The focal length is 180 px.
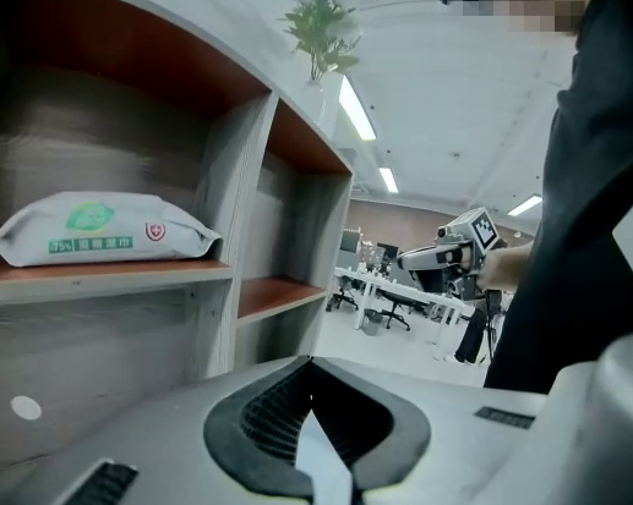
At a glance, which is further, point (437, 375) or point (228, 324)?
point (437, 375)

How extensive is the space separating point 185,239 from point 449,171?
412.2 centimetres

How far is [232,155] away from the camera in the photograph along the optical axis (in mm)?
199

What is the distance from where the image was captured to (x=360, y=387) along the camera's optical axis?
69 millimetres

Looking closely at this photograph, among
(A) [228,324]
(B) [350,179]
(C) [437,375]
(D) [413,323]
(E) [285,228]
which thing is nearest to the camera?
(A) [228,324]

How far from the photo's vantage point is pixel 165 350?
0.754 ft

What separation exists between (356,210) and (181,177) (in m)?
5.498

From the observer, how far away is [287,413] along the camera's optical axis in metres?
0.076

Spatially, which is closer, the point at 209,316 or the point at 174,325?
the point at 209,316

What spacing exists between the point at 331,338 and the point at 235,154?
2223 mm

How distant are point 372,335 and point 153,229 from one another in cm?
262.8

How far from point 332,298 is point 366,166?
9.701 ft

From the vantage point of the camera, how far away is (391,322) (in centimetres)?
286.8

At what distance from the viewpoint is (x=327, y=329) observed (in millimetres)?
2267

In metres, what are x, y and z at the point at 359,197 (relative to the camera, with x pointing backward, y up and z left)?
(-5.399, 1.657, -1.277)

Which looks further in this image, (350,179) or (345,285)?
(345,285)

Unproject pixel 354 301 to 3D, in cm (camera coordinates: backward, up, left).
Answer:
(-331.0, -90.4, -70.9)

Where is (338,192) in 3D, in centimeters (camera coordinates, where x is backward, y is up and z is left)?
(-40.6, 13.5, -4.9)

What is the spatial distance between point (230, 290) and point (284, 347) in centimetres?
35.4

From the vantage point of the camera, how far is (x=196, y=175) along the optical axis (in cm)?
23.7

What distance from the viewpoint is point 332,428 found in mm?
74

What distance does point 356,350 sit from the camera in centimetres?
189.9

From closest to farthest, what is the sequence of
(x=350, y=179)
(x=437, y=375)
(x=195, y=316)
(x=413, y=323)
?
(x=195, y=316) < (x=350, y=179) < (x=437, y=375) < (x=413, y=323)
